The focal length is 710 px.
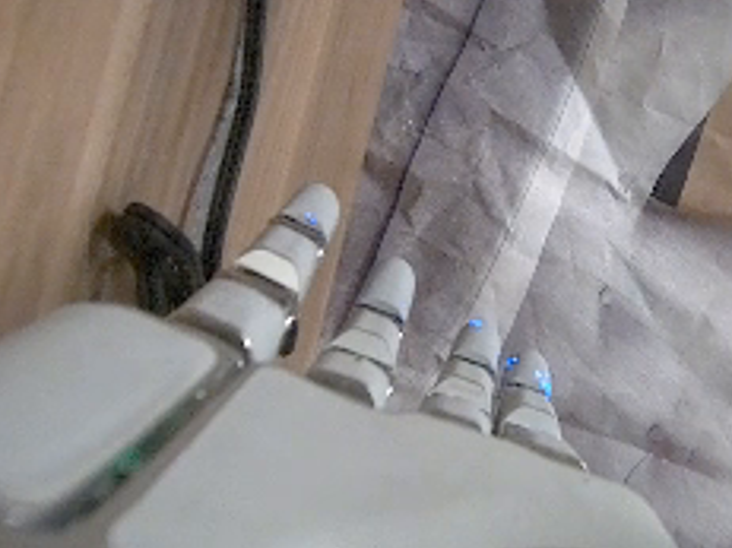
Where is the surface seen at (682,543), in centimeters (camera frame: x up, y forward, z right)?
(-18.1, 48.7, 23.1)

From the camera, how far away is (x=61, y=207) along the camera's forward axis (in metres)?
0.203

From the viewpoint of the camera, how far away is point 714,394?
19.63 inches

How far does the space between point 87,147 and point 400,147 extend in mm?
351

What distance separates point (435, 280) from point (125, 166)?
0.328 meters

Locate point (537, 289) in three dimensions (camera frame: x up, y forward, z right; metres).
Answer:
(-0.011, 0.512, 0.130)

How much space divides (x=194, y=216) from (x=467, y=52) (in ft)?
1.072

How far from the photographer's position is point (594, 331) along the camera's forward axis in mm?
507

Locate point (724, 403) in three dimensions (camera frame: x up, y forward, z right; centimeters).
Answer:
(-9.1, 49.7, 27.2)

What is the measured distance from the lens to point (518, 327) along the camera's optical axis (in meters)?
0.513

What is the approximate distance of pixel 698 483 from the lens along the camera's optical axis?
49.6cm

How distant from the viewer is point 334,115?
0.432 m

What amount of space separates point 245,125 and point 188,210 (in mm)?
40

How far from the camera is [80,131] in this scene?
0.665ft

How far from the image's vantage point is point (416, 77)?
538 mm

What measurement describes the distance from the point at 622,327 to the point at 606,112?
0.156 meters

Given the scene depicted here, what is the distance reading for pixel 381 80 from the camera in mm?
525
